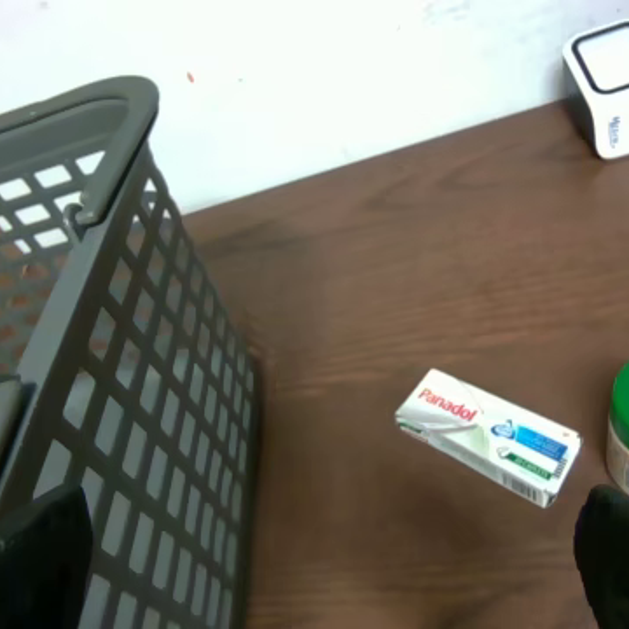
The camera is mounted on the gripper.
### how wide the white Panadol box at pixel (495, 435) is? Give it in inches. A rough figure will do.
2 in

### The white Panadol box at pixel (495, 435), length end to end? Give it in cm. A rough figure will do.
12 cm

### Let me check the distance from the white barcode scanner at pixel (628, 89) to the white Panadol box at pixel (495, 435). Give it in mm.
376 mm

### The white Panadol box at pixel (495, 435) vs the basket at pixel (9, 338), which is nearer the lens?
the white Panadol box

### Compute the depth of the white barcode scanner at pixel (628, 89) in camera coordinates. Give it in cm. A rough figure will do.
54 cm

